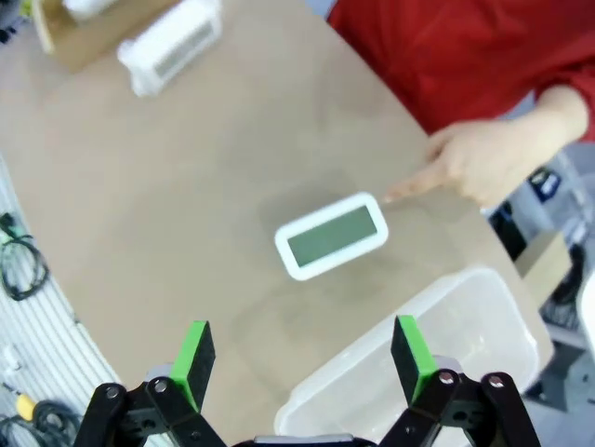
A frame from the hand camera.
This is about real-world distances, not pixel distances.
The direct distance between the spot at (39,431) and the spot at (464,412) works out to 34.5 inches.
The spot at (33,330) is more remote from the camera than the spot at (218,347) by 4.6 inches.
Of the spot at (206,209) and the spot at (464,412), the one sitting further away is the spot at (206,209).
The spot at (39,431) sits 20.2 inches from the camera.
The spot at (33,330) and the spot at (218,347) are 19.4 inches apart.
